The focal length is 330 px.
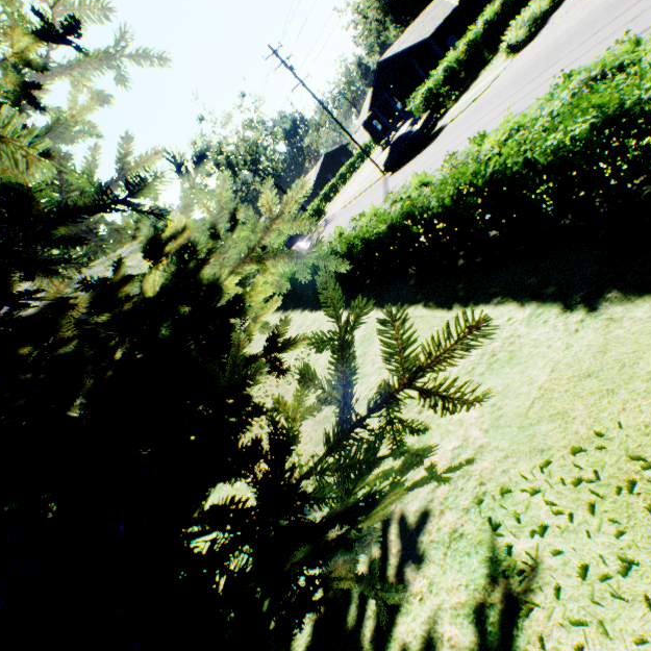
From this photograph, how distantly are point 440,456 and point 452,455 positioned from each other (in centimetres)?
18

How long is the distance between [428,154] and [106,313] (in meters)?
18.9

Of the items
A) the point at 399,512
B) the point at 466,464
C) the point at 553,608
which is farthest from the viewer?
the point at 399,512

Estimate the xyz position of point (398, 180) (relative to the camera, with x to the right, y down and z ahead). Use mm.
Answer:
(4322, -8653, 19906)

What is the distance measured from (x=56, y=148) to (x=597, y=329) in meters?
6.19

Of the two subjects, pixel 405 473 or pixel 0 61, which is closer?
pixel 405 473

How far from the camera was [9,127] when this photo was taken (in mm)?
1497

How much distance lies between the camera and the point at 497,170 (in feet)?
14.9

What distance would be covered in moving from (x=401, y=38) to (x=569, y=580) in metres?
42.7

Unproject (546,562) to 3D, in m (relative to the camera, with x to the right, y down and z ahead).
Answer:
(1.74, 1.87, 2.64)

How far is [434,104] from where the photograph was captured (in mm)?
24088

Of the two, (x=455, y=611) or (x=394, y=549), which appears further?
(x=394, y=549)

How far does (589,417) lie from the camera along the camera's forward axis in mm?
3114

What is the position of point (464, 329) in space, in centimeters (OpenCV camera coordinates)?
(60, 2, 145)

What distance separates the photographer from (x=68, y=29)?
325 centimetres

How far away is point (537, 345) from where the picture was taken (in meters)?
4.11

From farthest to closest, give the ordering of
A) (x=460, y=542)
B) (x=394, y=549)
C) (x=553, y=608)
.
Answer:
(x=394, y=549) → (x=460, y=542) → (x=553, y=608)

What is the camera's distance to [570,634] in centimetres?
228

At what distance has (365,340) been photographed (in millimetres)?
8170

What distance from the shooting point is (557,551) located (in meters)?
2.61

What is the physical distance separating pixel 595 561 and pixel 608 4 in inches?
661

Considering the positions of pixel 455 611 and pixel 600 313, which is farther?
pixel 600 313

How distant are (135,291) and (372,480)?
4504mm
